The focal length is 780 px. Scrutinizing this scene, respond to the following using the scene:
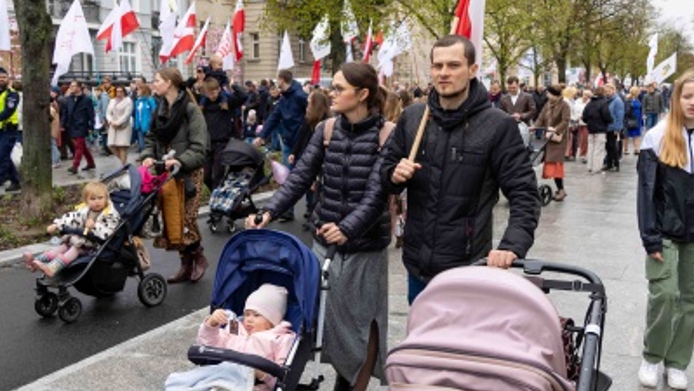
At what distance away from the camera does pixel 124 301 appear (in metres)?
7.24

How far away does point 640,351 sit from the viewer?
5.60 meters

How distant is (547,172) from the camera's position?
13.4 m

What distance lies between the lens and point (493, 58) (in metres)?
41.5

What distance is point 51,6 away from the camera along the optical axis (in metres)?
37.0

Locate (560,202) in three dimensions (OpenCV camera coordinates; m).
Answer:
(3.65, 0.12, 13.28)

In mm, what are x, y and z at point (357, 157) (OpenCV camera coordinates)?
(57, -206, 4217)

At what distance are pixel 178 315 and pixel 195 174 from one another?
5.71 feet

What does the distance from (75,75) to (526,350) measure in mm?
26395

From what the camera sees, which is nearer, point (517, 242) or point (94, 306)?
point (517, 242)

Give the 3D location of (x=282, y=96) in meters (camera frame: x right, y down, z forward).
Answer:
(-1.05, -1.61, 12.78)

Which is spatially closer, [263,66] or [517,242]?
[517,242]

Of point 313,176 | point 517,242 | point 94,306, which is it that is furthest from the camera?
point 94,306

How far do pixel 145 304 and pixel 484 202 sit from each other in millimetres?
4135

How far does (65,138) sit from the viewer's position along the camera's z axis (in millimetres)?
19534

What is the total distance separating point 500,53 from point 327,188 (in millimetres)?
34391

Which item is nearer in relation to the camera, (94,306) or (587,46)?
(94,306)

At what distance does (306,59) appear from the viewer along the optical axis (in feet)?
186

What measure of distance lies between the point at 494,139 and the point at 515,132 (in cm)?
10

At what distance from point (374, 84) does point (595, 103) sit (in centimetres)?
1431

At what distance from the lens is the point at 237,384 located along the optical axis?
3.08 meters

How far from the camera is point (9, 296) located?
24.2ft

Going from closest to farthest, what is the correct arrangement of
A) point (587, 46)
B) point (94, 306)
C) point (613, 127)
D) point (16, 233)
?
point (94, 306), point (16, 233), point (613, 127), point (587, 46)
